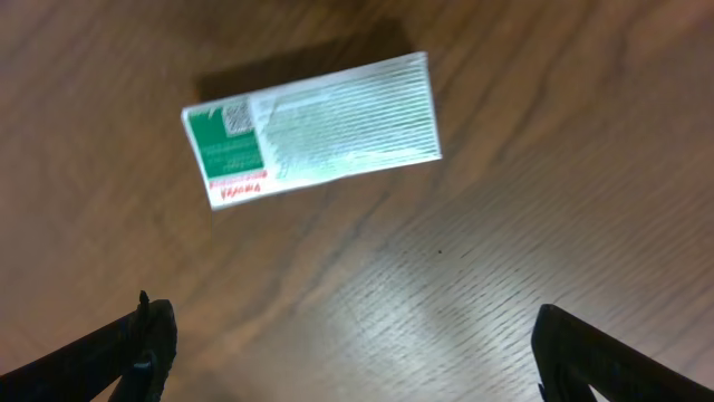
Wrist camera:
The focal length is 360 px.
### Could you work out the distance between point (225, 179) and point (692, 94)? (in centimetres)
I'd say 23.5 centimetres.

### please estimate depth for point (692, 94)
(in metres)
About 0.177 metres from the camera.

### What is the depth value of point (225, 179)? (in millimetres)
It's about 182 millimetres away.

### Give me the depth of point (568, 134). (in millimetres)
Around 186 millimetres.

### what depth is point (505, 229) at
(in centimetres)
Somewhere near 20.2 centimetres.

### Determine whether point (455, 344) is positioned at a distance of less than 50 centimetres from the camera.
yes

